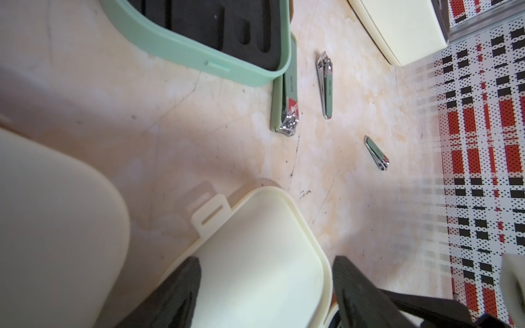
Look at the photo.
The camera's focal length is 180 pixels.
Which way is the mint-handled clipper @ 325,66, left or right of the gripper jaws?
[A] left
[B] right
B
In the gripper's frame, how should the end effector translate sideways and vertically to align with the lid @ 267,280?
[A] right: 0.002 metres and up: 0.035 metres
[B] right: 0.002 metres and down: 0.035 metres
B
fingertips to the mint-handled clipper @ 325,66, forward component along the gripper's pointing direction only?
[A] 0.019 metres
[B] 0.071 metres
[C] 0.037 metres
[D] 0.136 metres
D
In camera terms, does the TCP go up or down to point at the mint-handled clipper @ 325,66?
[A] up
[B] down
A
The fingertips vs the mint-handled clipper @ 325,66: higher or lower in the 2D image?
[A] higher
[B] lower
B
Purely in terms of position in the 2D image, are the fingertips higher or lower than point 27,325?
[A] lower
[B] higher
B
